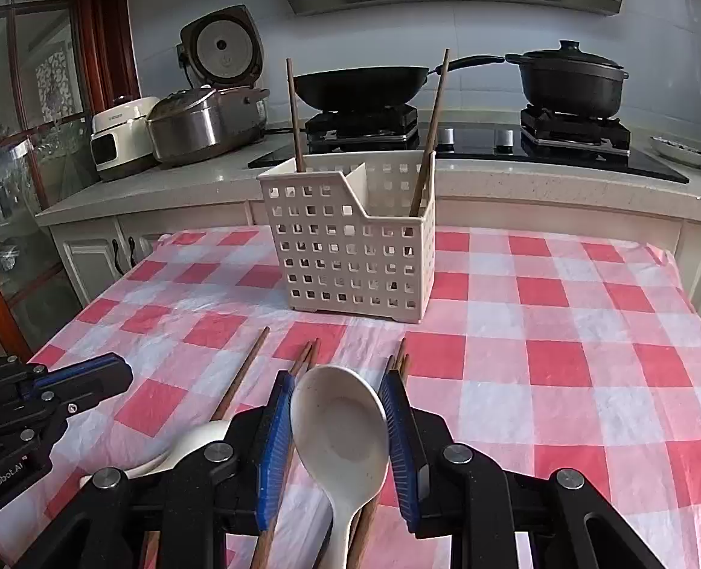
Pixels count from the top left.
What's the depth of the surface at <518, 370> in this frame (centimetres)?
Approximately 27.9 cm.

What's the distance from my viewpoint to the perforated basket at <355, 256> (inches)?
I'd estimate 13.0 in.

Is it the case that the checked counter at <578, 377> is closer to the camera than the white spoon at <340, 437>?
No

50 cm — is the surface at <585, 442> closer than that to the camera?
Yes

